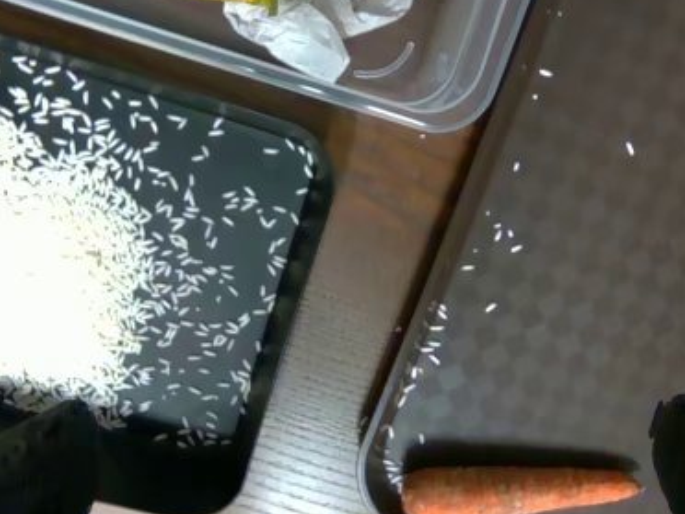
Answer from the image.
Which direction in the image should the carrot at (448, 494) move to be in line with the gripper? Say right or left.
left

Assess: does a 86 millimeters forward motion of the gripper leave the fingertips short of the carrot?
yes

